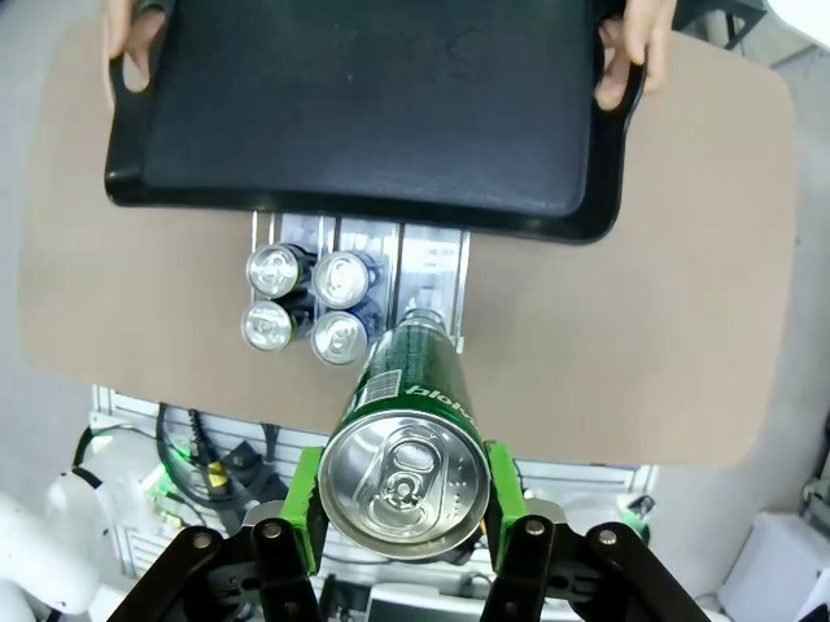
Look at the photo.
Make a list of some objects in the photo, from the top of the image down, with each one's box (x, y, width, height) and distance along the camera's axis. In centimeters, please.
1. silver beverage can: [246, 244, 70, 55], 43.4 cm
2. silver beverage can: [313, 251, 67, 59], 41.5 cm
3. silver beverage can: [310, 299, 71, 66], 42.3 cm
4. silver beverage can: [241, 301, 69, 50], 44.3 cm

